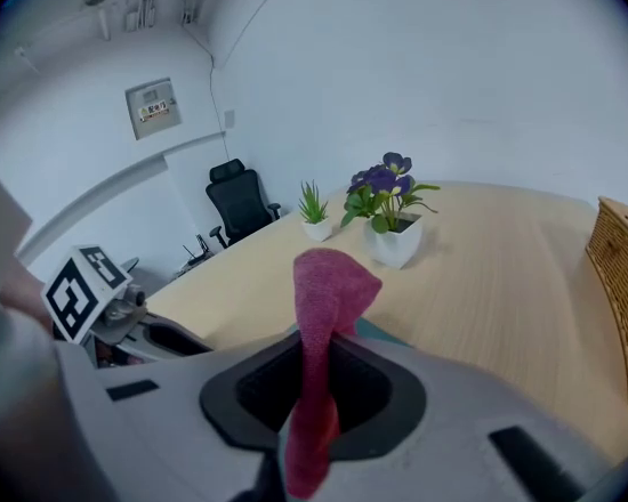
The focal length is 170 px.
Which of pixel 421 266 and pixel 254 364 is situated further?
pixel 421 266

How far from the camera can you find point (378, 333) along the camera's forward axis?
161mm

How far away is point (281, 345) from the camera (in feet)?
0.28

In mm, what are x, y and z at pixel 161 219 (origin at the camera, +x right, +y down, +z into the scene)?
(-1599, -319, 1434)

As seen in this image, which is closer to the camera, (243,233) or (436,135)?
(436,135)

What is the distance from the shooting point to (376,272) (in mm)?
257

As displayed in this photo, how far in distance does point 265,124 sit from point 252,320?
1524 mm

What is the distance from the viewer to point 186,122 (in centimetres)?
127.1

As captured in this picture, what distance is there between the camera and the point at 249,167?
1712mm

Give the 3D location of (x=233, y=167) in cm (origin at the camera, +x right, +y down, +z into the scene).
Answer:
(-84.8, -87.9, 159.5)

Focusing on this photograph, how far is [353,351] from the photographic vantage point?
0.08 metres

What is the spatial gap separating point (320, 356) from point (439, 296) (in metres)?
0.18

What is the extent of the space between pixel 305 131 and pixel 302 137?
0.05m

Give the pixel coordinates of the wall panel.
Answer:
(155, 107)

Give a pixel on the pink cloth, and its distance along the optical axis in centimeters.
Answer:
(331, 285), 10.8 centimeters

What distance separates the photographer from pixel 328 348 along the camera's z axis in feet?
0.31

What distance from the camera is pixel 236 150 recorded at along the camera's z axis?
64.91 inches

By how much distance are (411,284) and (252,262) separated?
12.89 inches

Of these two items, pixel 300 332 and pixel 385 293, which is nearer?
pixel 300 332
